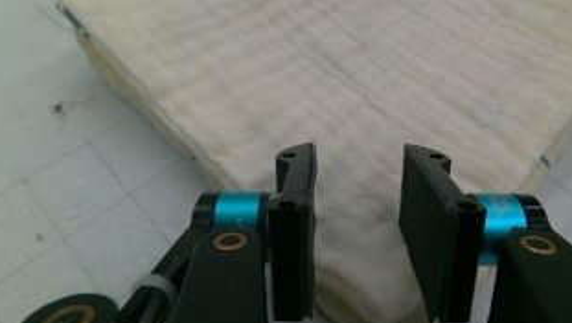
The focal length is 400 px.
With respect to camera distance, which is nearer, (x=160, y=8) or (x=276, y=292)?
(x=276, y=292)

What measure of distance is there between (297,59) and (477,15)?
8.3 cm

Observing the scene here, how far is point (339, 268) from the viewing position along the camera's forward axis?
93mm

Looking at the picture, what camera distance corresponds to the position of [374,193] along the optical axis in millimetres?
98

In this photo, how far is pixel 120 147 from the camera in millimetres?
124

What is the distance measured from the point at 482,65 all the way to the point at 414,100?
0.035 meters

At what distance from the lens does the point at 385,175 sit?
4.32 inches

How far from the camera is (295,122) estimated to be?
128mm

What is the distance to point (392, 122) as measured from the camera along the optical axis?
0.425 ft

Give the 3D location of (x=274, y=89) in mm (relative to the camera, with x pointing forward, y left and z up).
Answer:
(133, 3, 24)

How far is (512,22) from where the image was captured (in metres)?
0.159

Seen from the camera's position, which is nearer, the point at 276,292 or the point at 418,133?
the point at 276,292

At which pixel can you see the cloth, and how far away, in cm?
(390, 57), 14.6 cm

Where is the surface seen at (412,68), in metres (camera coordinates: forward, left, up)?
(0.143, -0.047, 0.034)

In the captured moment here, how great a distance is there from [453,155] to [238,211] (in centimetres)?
7.7

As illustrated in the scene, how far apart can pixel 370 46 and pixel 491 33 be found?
0.053 m

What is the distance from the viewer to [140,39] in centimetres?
12.9

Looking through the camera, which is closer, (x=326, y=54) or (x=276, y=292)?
(x=276, y=292)
